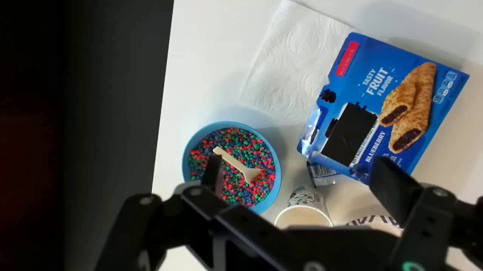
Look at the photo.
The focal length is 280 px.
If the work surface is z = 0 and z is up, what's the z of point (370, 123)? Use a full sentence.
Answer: Relative to the work surface, the height of point (370, 123) is 41 millimeters.
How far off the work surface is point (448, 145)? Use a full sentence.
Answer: Relative to the work surface, the height of point (448, 145) is 0 millimeters.
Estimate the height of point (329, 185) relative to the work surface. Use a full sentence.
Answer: Relative to the work surface, the height of point (329, 185) is 0 millimeters.
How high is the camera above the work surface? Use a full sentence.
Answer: The camera is 487 millimeters above the work surface.
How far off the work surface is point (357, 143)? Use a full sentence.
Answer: Point (357, 143) is 42 millimeters above the work surface.
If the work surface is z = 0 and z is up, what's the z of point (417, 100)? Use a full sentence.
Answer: Point (417, 100) is 36 millimeters above the work surface.
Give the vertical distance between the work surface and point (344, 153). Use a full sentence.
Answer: Point (344, 153) is 43 millimeters above the work surface.
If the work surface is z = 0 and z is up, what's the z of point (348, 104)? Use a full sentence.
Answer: Relative to the work surface, the height of point (348, 104) is 39 millimeters.
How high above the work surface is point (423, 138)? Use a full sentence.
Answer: Point (423, 138) is 40 millimeters above the work surface.
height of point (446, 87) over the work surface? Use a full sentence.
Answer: Relative to the work surface, the height of point (446, 87) is 31 millimeters.
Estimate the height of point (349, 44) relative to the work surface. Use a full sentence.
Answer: Point (349, 44) is 28 millimeters above the work surface.
